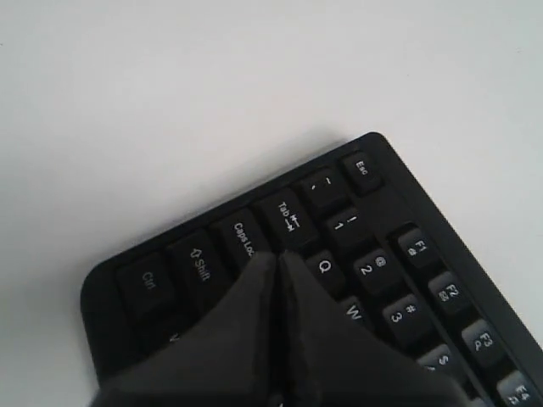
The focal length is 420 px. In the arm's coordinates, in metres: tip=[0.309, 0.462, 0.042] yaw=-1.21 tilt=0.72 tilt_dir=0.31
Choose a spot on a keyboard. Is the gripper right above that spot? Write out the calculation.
Keyboard: pixel (351, 209)
Spot straight below the gripper: (265, 315)
Offset right in the image ≈ 0.033 m
Offset up in the image ≈ 0.040 m
Image right, in the arm's axes = (cos(yaw), sin(yaw)) = (cos(-1.21), sin(-1.21)) = (0.353, -0.936)
Image up, in the arm's axes = (-sin(yaw), cos(yaw)) = (0.936, 0.353)
Move = offset right * image right + offset up * image up = 0.033 * (0.353, -0.936) + 0.040 * (0.936, 0.353) = (0.049, -0.017) m
New position = tip + move = (0.309, 0.462) + (0.049, -0.017) = (0.358, 0.445) m
Distance to move = sqrt(0.049^2 + (-0.017)^2) = 0.052 m
Lined up (within 0.02 m)? 0.052 >= 0.02, so no
